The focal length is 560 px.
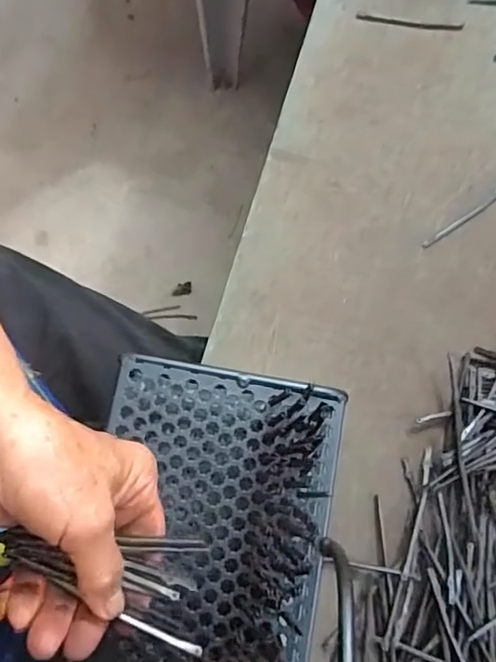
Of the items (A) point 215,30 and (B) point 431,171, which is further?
(A) point 215,30

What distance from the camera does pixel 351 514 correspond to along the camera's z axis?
41.4cm

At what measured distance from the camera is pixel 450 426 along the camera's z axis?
16.78 inches

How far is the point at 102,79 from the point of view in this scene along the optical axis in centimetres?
117.1

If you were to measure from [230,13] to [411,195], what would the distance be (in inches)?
34.48

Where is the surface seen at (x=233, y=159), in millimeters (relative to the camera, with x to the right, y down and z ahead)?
(-28, -335, 1104)

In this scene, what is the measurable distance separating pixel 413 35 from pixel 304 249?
0.23 m

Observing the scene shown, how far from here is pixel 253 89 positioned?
1.15 meters

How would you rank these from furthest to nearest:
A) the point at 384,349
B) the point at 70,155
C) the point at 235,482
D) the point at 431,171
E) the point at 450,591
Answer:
the point at 70,155
the point at 431,171
the point at 384,349
the point at 450,591
the point at 235,482

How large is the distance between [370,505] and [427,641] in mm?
98

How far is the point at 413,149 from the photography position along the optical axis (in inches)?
19.18

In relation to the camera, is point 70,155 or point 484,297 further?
point 70,155

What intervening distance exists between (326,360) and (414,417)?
3.17 inches

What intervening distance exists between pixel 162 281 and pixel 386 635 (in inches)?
28.79

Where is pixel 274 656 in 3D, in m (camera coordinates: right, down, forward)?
(0.015, 0.185, 0.312)

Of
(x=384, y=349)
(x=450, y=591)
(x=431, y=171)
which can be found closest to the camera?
(x=450, y=591)

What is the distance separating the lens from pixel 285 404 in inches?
13.77

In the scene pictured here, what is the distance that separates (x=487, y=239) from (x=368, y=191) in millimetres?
108

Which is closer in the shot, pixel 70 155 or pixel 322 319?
pixel 322 319

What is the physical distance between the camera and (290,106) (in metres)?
0.48

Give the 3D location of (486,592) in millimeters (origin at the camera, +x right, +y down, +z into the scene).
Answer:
(170, 186, 392)

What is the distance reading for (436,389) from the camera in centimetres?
43.4

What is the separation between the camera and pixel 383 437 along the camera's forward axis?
0.43 meters
